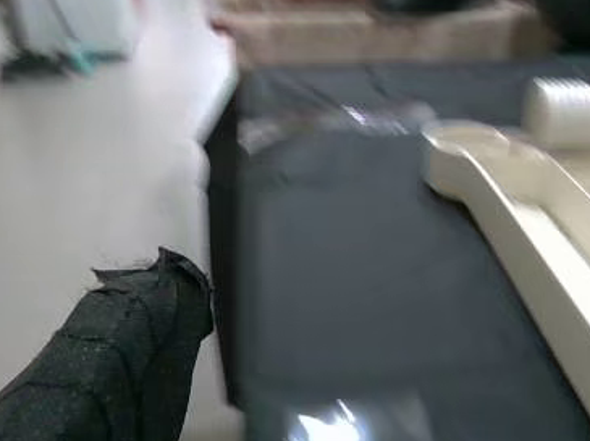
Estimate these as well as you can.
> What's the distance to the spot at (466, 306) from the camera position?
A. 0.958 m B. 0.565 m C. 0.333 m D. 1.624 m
C
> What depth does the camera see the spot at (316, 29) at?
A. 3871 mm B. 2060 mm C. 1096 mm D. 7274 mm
C
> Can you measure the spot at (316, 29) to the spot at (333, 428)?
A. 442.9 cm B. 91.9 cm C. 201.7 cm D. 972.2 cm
B
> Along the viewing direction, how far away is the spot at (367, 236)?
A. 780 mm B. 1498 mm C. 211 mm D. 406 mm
D
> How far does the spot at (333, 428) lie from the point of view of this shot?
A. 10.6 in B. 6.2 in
A
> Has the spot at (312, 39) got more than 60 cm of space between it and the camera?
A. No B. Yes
B
